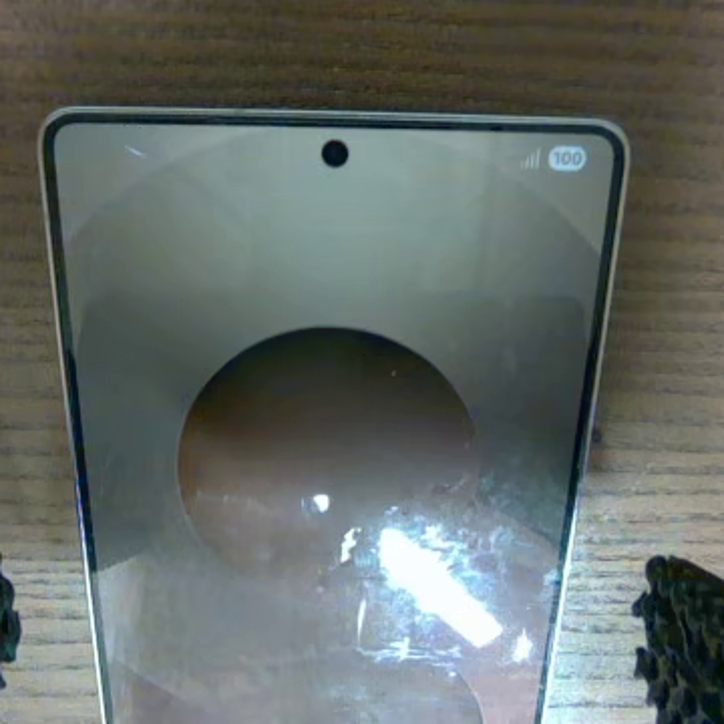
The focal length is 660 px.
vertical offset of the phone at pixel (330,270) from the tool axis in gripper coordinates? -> Up by 44 mm.
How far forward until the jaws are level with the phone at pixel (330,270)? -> 16 mm.
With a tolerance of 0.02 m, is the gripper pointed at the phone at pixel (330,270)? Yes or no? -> No.
